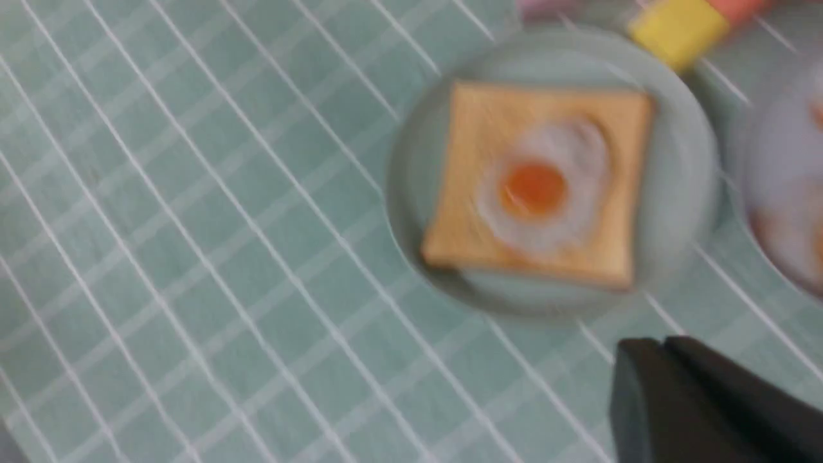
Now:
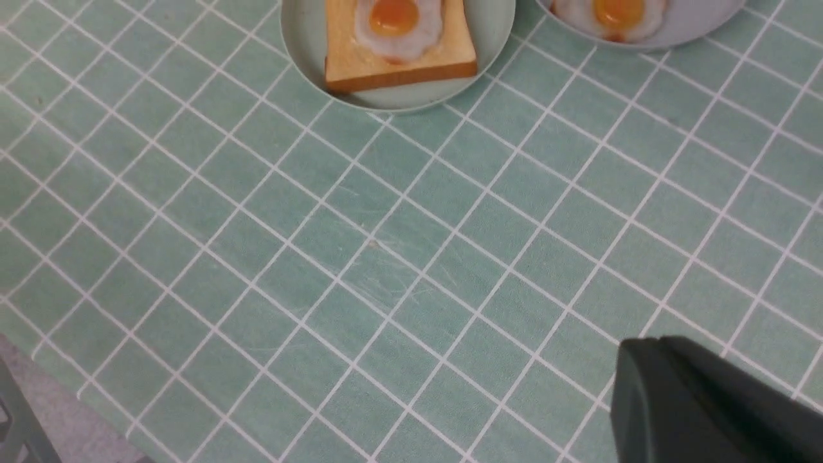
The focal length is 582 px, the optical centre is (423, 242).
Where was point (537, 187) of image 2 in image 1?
hidden
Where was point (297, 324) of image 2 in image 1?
out of view
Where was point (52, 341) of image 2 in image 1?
out of view
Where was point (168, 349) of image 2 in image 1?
out of view
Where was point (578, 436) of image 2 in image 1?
out of view
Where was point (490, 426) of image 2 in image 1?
out of view
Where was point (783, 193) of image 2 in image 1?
out of view
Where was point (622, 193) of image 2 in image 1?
out of view
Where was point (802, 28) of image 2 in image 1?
out of view
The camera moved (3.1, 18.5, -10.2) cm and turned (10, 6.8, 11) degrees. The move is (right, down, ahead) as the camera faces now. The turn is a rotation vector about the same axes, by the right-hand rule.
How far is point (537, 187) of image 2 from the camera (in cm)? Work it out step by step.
Same point in image 1: hidden, so can't triangulate
Estimated depth ≈ 43.2 cm
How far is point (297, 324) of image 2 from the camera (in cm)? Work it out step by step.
Same point in image 1: out of view, so can't triangulate
Estimated depth ≈ 41.6 cm
